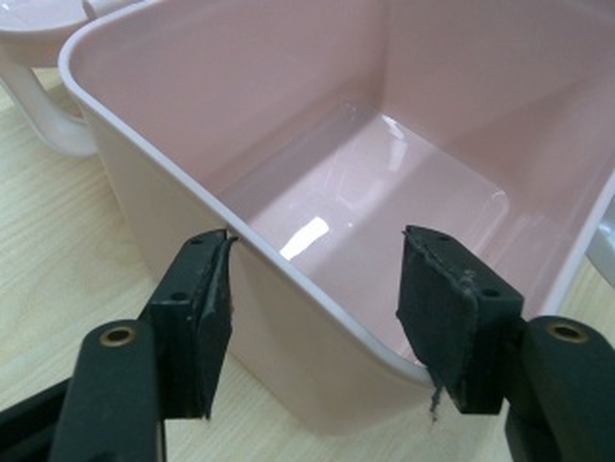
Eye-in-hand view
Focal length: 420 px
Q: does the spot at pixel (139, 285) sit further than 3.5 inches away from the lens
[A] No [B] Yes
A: [B] Yes
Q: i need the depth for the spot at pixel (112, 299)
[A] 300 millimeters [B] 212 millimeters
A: [B] 212 millimeters
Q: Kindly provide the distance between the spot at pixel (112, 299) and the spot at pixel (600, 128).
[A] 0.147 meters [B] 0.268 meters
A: [B] 0.268 meters
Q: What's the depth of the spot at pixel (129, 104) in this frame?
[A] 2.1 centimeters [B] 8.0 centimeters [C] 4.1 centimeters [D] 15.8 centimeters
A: [D] 15.8 centimeters
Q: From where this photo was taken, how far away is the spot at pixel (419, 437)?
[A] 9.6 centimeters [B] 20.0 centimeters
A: [B] 20.0 centimeters
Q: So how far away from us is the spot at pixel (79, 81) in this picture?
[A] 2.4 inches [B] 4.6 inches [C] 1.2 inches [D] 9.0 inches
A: [B] 4.6 inches
